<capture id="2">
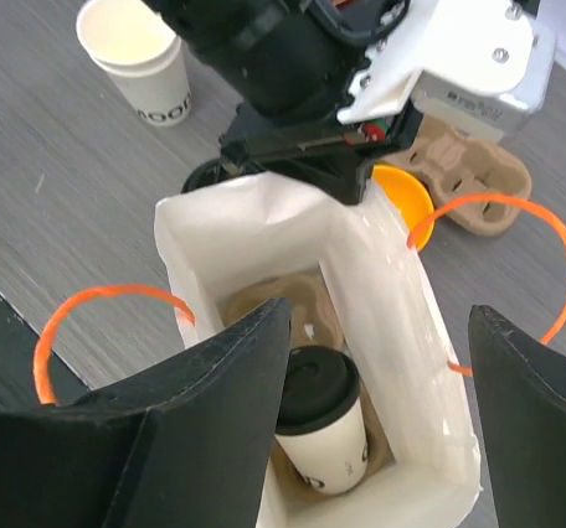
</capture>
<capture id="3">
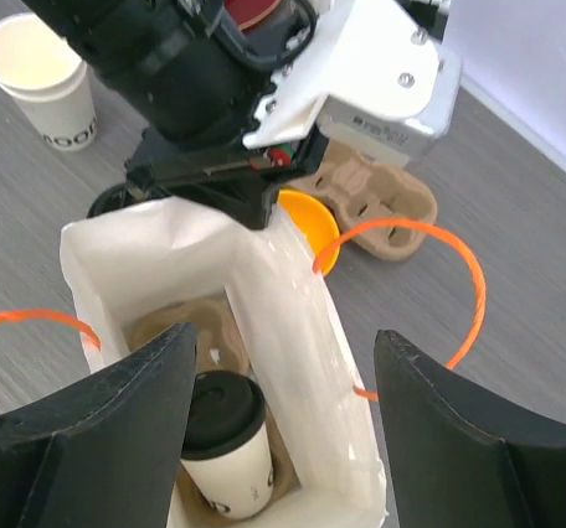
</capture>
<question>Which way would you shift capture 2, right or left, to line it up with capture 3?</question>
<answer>left</answer>
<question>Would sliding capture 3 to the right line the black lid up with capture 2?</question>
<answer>yes</answer>
